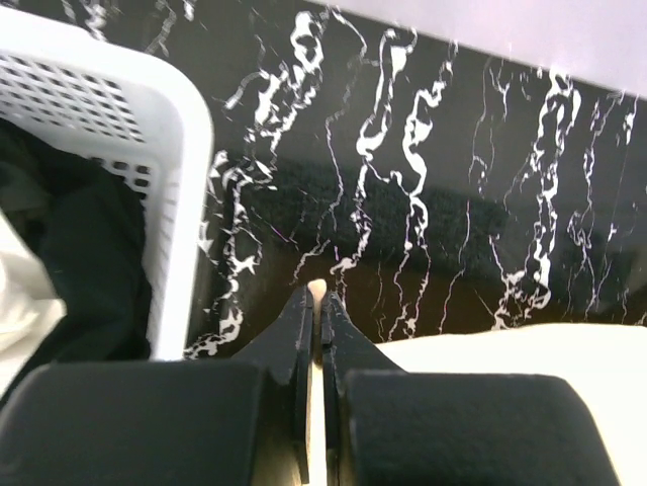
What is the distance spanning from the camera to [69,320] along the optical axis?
201 mm

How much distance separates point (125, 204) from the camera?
0.838 ft

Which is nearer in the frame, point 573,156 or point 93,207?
point 93,207

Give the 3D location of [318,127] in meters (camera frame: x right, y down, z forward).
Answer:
(-0.005, -0.095, 0.315)

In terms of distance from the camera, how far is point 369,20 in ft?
1.033

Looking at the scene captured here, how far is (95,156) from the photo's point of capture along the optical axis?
278mm

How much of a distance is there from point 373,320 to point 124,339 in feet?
0.648

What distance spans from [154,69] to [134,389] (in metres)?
0.199

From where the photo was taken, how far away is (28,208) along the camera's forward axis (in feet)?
0.696

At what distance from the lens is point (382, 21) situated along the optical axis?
12.44 inches

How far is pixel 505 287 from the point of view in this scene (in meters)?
0.363

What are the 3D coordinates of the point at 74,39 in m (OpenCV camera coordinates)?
(-0.118, -0.097, 0.184)

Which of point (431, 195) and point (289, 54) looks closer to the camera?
point (289, 54)

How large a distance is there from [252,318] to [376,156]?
0.167m

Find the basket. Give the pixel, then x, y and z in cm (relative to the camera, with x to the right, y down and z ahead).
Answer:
(173, 152), at (-8.5, -5.3, 21.9)

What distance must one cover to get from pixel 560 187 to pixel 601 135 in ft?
0.215

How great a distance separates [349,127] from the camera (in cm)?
32.0

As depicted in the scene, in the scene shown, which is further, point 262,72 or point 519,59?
point 519,59
